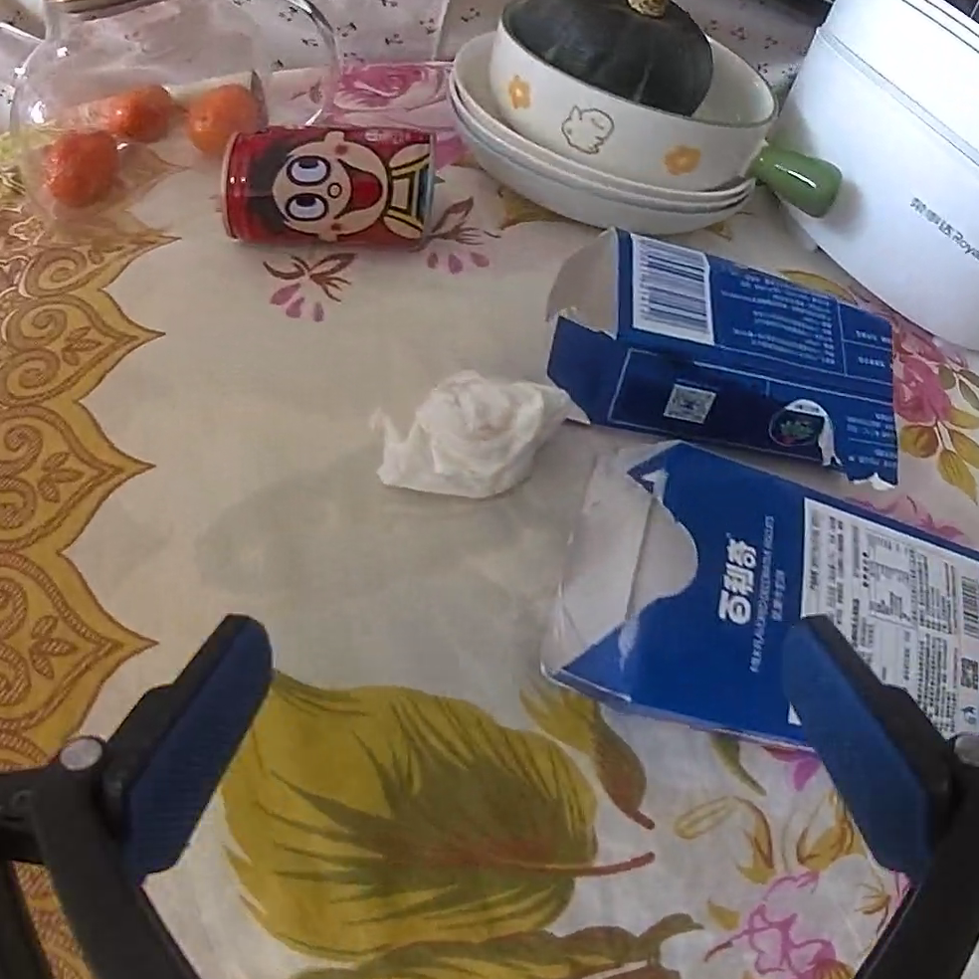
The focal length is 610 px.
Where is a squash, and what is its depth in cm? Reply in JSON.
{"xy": [607, 41], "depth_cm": 22.0}
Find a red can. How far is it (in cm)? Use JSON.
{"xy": [330, 188], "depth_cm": 21.2}
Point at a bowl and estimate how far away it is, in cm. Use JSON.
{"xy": [632, 123], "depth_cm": 23.1}
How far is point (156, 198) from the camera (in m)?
0.243
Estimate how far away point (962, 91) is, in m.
0.198
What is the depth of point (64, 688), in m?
0.132
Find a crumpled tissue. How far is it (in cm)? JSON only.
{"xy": [473, 434], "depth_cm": 17.7}
